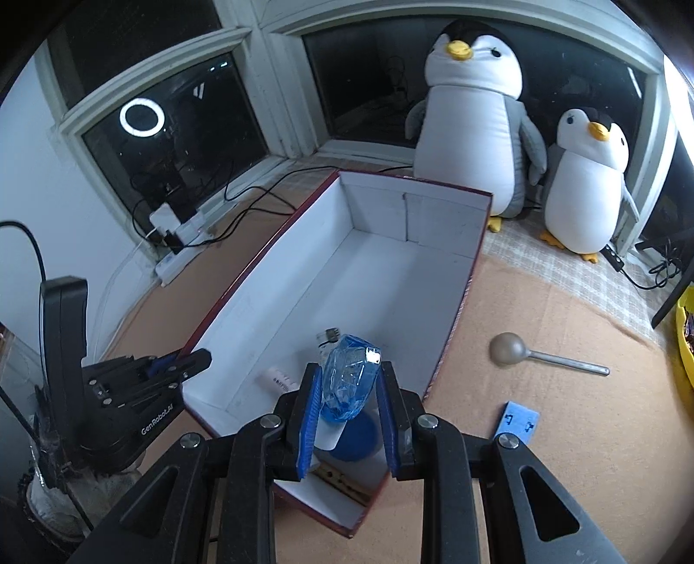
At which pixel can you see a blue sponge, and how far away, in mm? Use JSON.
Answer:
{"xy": [518, 423], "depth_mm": 195}

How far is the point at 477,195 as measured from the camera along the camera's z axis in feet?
0.796

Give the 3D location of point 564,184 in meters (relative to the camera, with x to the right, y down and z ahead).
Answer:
(0.282, -0.153, 0.238)

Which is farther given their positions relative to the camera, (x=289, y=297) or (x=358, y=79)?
(x=358, y=79)

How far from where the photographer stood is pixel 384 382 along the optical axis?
100 mm

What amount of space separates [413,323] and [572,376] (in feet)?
0.656

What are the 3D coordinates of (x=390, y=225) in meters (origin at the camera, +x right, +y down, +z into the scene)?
(0.057, -0.103, 0.351)

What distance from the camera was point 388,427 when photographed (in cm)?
7.8

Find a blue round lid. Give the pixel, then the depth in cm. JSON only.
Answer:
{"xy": [360, 438], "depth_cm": 21.4}

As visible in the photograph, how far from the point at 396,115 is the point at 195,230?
0.666 meters

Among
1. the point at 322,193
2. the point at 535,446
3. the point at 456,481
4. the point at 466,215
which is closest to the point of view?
the point at 456,481

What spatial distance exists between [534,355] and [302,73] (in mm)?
668

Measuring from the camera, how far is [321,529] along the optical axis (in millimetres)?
181

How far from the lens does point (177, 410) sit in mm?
143

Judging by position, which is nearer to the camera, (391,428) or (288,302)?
(391,428)

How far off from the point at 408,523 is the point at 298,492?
11.8cm

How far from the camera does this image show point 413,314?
29.4 centimetres

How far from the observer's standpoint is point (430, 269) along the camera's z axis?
0.325m

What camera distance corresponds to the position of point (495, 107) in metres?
0.224
